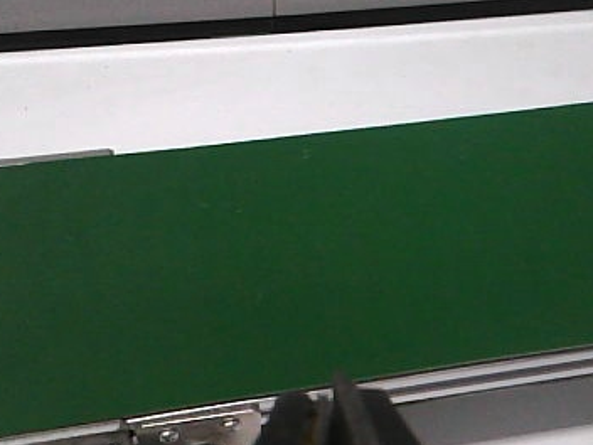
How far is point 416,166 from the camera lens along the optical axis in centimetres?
41.6

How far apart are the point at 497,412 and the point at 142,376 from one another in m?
0.176

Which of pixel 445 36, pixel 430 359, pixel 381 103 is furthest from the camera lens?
pixel 445 36

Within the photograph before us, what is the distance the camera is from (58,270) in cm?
37.1

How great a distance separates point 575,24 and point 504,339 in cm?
35.0

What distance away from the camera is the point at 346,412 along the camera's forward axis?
4.14 inches

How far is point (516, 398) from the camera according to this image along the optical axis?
402mm

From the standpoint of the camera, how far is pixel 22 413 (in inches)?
12.72

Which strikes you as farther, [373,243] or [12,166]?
[12,166]

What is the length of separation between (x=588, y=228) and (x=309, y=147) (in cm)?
14.3

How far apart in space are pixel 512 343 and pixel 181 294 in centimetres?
14.4

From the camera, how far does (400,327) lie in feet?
1.149

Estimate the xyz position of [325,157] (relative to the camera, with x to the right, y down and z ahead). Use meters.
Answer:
(0.015, -0.033, 0.419)

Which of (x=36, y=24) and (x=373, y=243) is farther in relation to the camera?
(x=36, y=24)

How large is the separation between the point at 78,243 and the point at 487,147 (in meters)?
0.208

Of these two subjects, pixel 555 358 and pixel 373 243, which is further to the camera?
pixel 373 243

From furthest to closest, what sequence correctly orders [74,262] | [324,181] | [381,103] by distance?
[381,103] → [324,181] → [74,262]

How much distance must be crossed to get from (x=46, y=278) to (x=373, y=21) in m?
0.341

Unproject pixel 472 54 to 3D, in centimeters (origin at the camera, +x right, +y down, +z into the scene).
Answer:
(12.5, -11.9, 58.8)

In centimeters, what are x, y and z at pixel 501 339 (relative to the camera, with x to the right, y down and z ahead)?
(8.7, 5.0, 34.6)

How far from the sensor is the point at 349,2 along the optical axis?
601mm

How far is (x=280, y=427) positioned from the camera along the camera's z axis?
10.3cm

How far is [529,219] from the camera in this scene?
0.391 m
